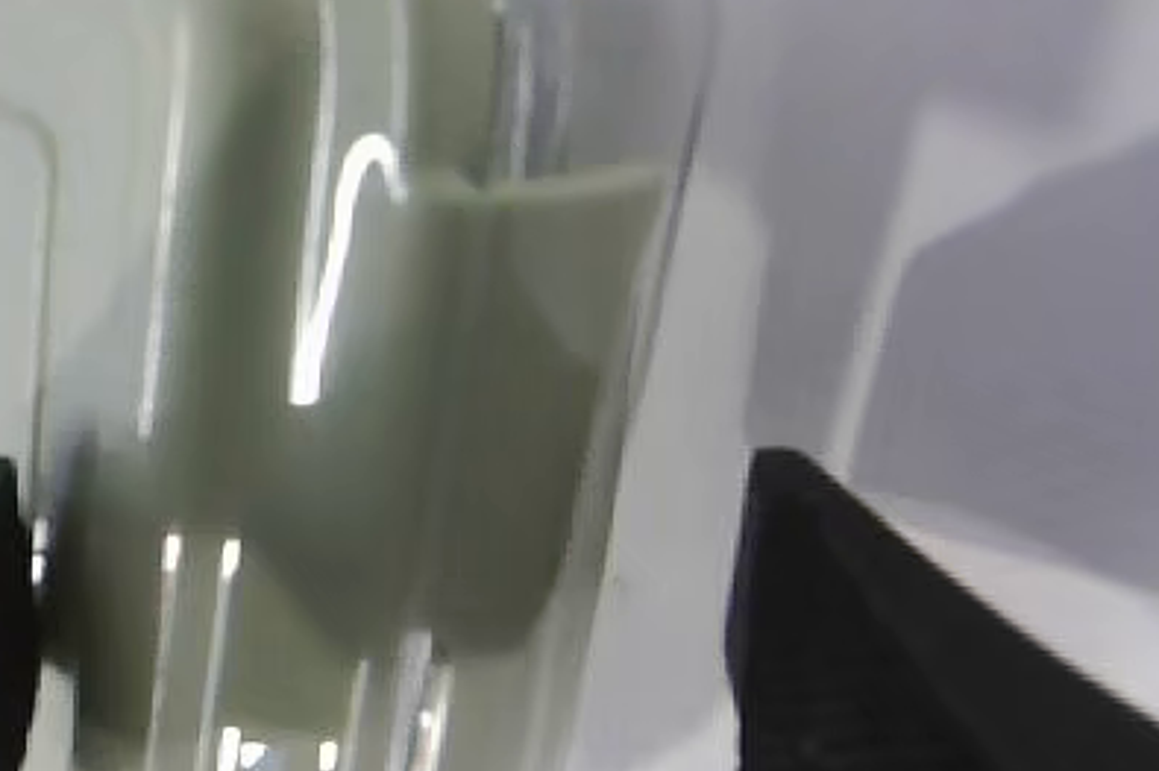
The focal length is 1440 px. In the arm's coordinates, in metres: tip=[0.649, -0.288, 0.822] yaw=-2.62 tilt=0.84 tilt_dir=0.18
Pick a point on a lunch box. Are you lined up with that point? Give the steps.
Lunch box: at (212, 277)
Going straight down, the gripper lands at: (376, 553)
Gap right in the image ≈ 0.008 m, after correcting for the viewing angle (in raw pixels, the point is left of the landing spot)
Gap up in the image ≈ 0.029 m
Image right, in the arm's axes = (cos(yaw), sin(yaw)) = (cos(-2.62), sin(-2.62)) = (-0.867, -0.498)
Image up, in the arm's axes = (-sin(yaw), cos(yaw)) = (0.498, -0.867)
Move = gap right × image right + gap up × image up = 0.008 × (-0.867, -0.498) + 0.029 × (0.498, -0.867) = (0.008, -0.029) m
New position = tip + move = (0.649, -0.288) + (0.008, -0.029) = (0.657, -0.317) m
Length of the move = √(0.008² + (-0.029)²) = 0.030 m
Lined up (within 0.02 m)? 0.030 ≥ 0.02, so no
